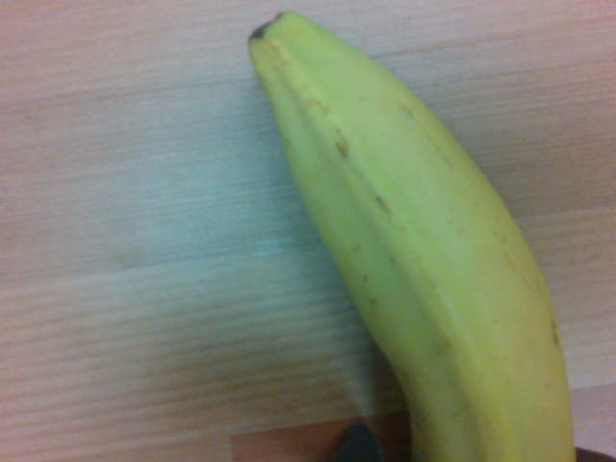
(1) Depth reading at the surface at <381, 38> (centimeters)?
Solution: 12.4
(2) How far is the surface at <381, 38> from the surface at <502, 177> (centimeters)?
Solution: 3.9
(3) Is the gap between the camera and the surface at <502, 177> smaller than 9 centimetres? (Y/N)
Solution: N
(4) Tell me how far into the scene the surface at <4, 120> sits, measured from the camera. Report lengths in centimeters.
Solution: 12.0
